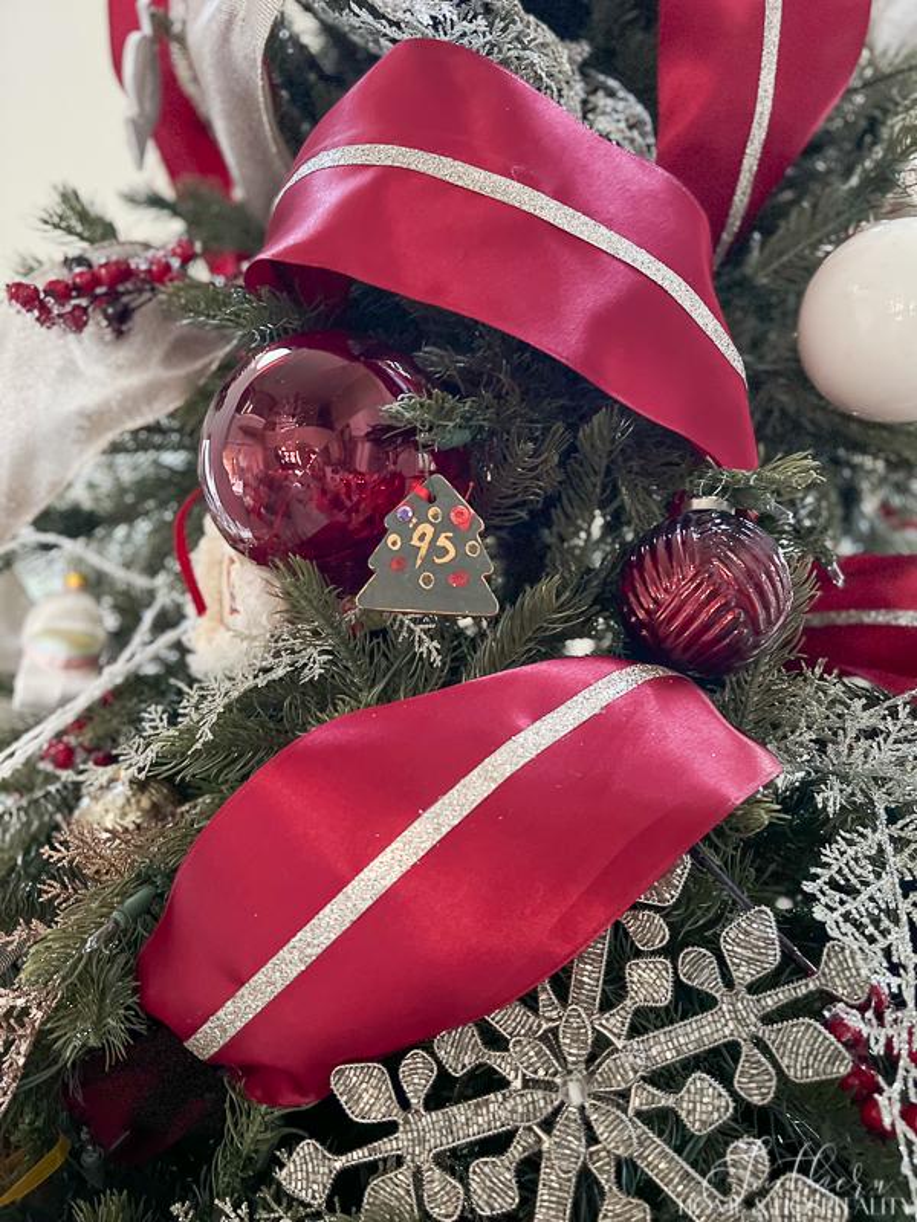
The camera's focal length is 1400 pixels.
For this image, determine the depth of the green tree-shaped ornament @ (431, 558). Round it. Say it as you would aloud. fifty-seven centimetres
is the glass ball ornament @ (312, 451) thinner than 20 centimetres across
Reply YES or NO. YES
How much jaw opening does the green tree-shaped ornament @ (431, 558) require? Round it. Say it as you would aloud. six centimetres
I want to know how far the red ribbon with silver stripe @ (433, 863) is from the camera. Round it. Say it as you would aloud. fifty-one centimetres
Please tell me the depth of the glass ball ornament @ (312, 451) as seen from the camera. Round it. Say it as you would aloud. fifty-seven centimetres
Please give distance of the red ribbon with silver stripe @ (433, 863) from the glass ball ornament @ (312, 451). Round it. Say it as you would aloud. eighteen centimetres
